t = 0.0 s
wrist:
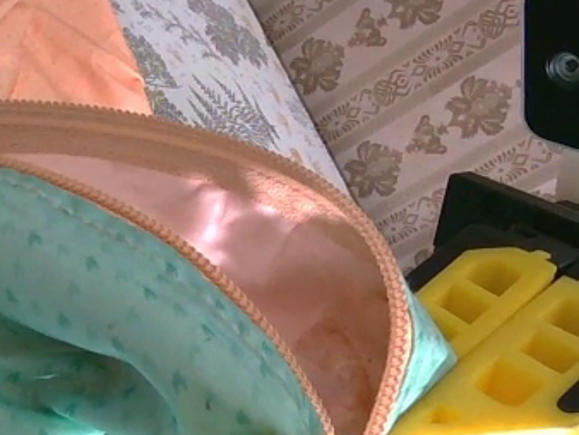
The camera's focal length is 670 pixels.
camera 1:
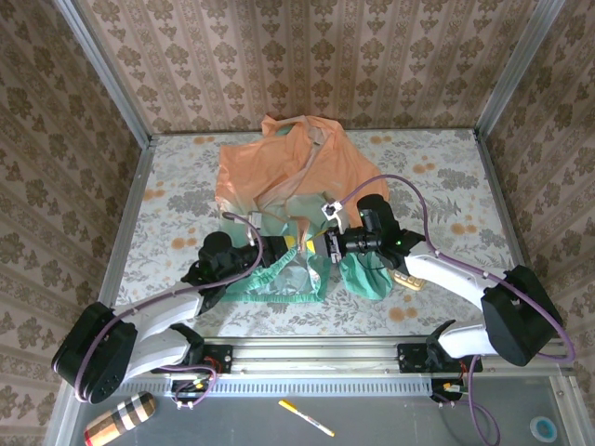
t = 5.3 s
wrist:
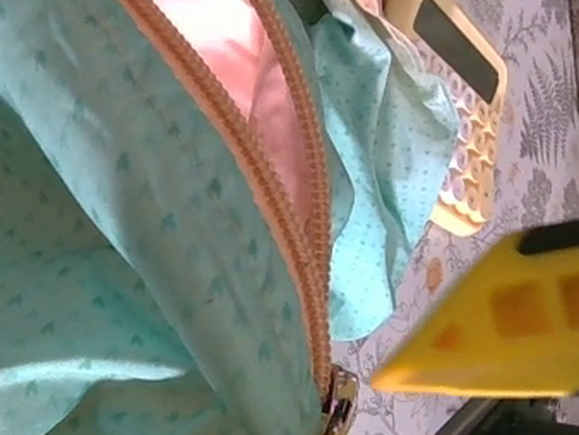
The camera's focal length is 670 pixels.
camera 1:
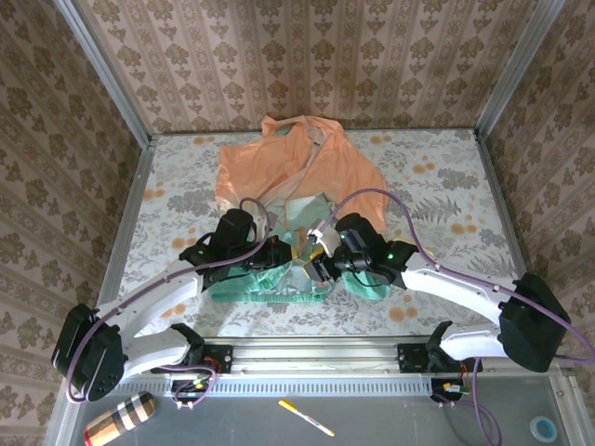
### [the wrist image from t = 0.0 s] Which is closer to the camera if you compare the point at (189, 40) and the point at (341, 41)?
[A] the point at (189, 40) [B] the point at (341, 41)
A

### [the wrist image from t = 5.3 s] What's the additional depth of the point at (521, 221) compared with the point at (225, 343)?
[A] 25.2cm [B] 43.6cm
B

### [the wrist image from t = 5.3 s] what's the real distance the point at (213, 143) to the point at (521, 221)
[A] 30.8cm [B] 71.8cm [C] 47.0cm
C

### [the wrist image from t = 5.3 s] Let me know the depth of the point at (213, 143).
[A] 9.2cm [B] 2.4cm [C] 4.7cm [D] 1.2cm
A

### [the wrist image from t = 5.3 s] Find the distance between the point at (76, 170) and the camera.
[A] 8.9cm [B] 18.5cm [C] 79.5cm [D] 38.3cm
A

